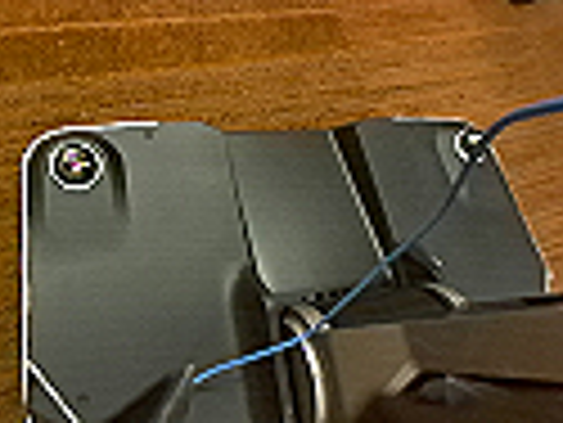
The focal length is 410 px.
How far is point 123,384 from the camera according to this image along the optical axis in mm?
369

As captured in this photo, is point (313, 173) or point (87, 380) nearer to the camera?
point (87, 380)

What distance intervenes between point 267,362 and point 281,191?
0.224 metres

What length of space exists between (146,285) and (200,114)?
28.1 centimetres

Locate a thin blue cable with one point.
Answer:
(398,254)

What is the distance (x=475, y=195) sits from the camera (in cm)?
61.0

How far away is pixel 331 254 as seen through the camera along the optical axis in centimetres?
51.8

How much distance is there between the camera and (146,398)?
0.334 feet

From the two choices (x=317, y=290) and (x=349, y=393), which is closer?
(x=349, y=393)

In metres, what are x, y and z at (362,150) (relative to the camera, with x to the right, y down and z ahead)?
(0.111, -0.084, 0.576)

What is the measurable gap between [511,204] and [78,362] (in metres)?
0.608

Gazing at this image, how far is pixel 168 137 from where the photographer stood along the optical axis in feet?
1.579

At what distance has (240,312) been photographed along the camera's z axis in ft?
1.375

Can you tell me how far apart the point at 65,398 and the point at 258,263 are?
0.234 m

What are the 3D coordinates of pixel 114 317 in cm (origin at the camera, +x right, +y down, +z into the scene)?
(-16.4, 10.4, 38.9)

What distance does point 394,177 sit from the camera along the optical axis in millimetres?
573

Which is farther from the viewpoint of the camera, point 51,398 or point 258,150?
point 258,150

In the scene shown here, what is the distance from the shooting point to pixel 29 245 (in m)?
0.387
